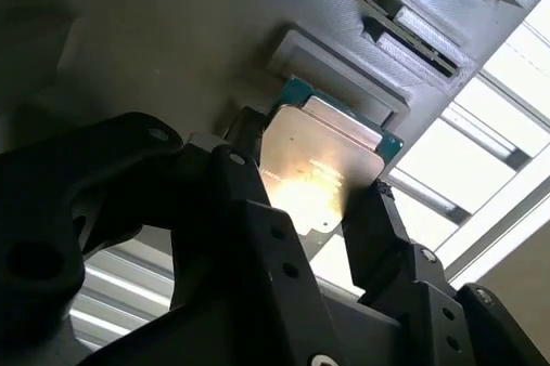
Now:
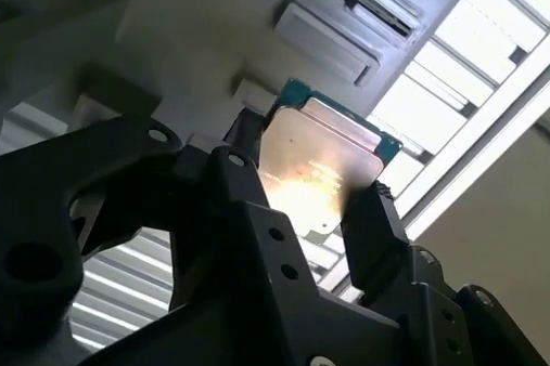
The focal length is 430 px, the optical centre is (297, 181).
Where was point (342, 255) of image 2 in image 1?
hidden
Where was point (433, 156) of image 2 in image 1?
[470, 215]
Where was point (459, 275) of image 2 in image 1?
hidden
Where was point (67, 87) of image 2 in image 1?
[2, 132]
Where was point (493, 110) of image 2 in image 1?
[549, 162]
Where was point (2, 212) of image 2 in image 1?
on the gripper
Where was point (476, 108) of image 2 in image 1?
[529, 159]
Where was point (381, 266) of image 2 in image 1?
on the gripper
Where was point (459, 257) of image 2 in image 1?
hidden
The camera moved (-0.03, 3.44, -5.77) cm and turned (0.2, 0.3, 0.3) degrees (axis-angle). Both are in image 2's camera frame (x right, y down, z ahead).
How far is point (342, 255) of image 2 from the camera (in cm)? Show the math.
Match in image 1: hidden, so can't triangulate
Depth: about 32.4 cm
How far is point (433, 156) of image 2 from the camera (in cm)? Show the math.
Match in image 1: (470, 215)
Lens distortion: small
With the camera's turn undone = (470, 215) rotated by (-0.2, -0.3, -0.3) degrees = (468, 216)
Disparity in y = 216 - 156 = 60 px
Pixels from centre = 216 - 181 = 35 px
Depth = (focal length * move down - pixels from centre * move ahead) / disparity = (430 * 3.44 - 35 * (-5.77)) / 60 = (1479.2 - (-201.95)) / 60 = 1681.15 / 60 = 28.0 cm
